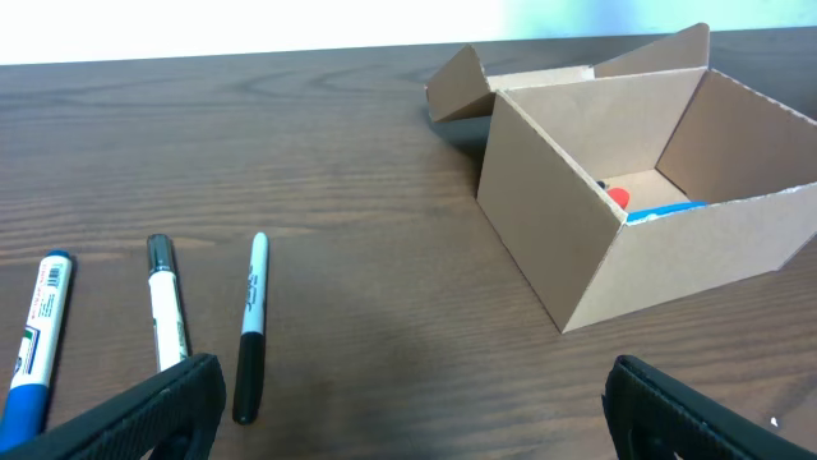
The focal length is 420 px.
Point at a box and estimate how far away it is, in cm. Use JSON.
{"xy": [461, 90], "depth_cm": 32.5}
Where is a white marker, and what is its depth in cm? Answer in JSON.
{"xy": [169, 323], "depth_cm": 23.9}
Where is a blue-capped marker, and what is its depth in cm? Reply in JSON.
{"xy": [23, 414], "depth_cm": 20.2}
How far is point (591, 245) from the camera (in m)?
0.217
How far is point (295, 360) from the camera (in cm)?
24.2
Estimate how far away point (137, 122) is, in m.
0.418
